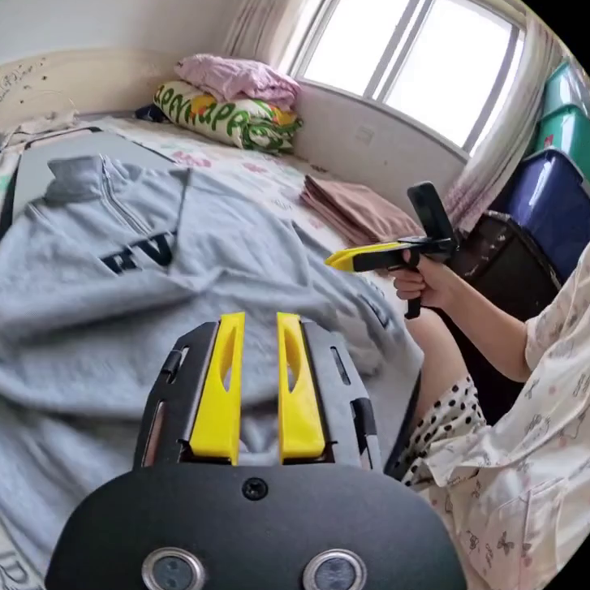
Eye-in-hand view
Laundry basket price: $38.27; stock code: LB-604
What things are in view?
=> Gray top, bed, grippers, folded fabric, window, curtains, storage bins, person
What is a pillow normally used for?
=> It is used to support the head while resting or sleeping.
Quick one: the gray long sleeve @ (137,295) or the spot at pixel (279,181), which is farther out from the camera?
=> the spot at pixel (279,181)
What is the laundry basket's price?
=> $38.27
Check if the spot at pixel (398,257) is closer to camera than the folded pink garment @ (355,209). Answer yes or no.
=> yes
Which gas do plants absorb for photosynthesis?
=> Carbon dioxide
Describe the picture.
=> A gray top is spread out on a bed while a person beside it holds a black and yellow gripper, with another gripper in the foreground.
